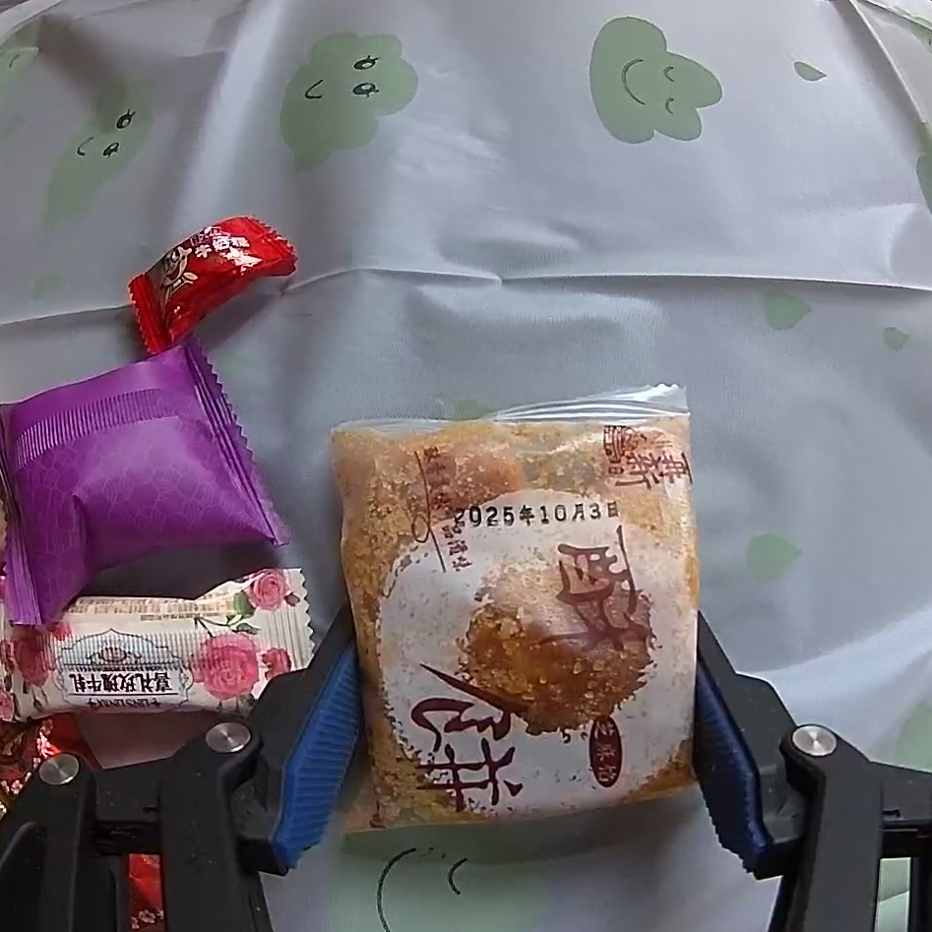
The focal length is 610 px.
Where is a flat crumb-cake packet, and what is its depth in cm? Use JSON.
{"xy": [525, 606], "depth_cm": 9.5}
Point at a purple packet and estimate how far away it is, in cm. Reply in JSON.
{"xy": [131, 481], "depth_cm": 9.8}
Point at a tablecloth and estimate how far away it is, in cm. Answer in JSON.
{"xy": [534, 165], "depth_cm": 15.3}
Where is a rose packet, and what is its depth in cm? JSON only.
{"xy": [151, 650], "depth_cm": 9.8}
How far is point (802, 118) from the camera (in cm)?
16.5
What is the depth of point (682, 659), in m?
0.094
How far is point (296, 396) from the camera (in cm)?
13.0
